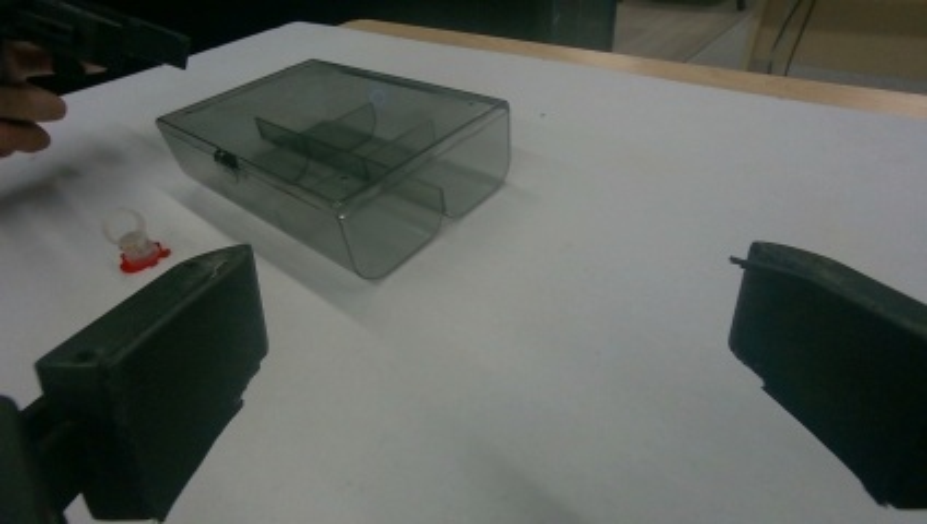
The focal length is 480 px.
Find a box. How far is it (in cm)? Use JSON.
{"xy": [359, 193], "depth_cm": 20.4}
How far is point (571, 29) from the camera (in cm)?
174.0
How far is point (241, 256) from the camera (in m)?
0.081
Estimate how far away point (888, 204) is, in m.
0.239
